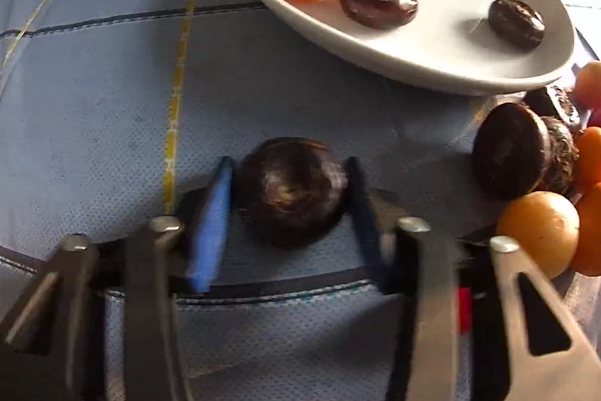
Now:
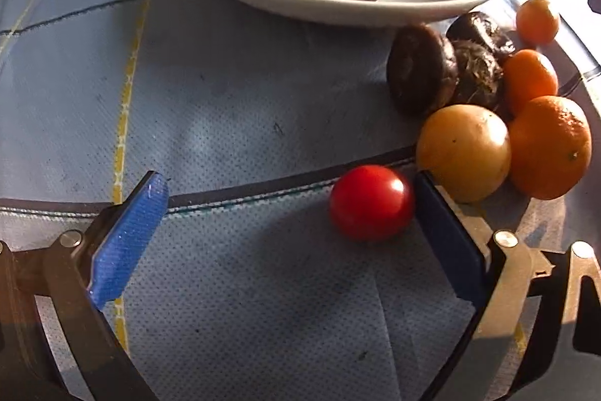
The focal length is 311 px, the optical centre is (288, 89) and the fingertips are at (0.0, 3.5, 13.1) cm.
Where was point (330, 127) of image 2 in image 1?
[415, 206]
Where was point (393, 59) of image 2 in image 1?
[484, 136]
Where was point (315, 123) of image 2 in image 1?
[400, 202]
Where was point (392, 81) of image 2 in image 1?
[480, 159]
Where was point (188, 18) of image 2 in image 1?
[242, 51]
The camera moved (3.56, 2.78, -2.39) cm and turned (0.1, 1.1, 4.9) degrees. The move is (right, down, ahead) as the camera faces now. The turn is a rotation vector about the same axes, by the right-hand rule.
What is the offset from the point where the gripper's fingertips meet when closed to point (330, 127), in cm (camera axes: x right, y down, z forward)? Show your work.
Same point in image 1: (415, 206)
Lens distortion: too large to triangulate
Estimated depth ≈ 14.1 cm
Right of the camera = (x - centre x) × depth / focal length = (330 - 288) × 14.1 / 311 = 1.9 cm
Down from the camera = (y - centre y) × depth / focal length = (127 - 89) × 14.1 / 311 = 1.7 cm
From the fingertips = (right, down, depth) - fingertips = (1.9, 1.7, 14.1) - (0.0, 3.5, 13.1) = (1.9, -1.8, 1.0) cm
Between the fingers? maybe
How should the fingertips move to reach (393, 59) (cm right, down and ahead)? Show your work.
Same point in image 1: (484, 136)
Lens distortion: too large to triangulate
Estimated depth ≈ 14.0 cm
Right of the camera ≈ 4.9 cm
Down from the camera ≈ -1.4 cm
From the fingertips = (right, down, depth) - fingertips = (4.9, -1.4, 14.0) - (0.0, 3.5, 13.1) = (4.9, -4.9, 0.9) cm
Between the fingers? no
